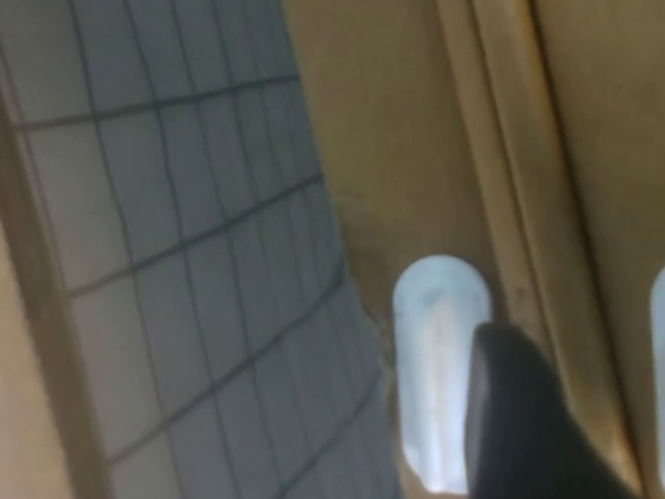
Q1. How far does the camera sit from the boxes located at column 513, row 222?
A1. About 14 centimeters.

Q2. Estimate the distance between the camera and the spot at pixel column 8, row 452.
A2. About 21 centimeters.

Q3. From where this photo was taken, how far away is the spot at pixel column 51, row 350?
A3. About 20 centimeters.

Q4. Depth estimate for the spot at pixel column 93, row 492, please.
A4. About 20 centimeters.

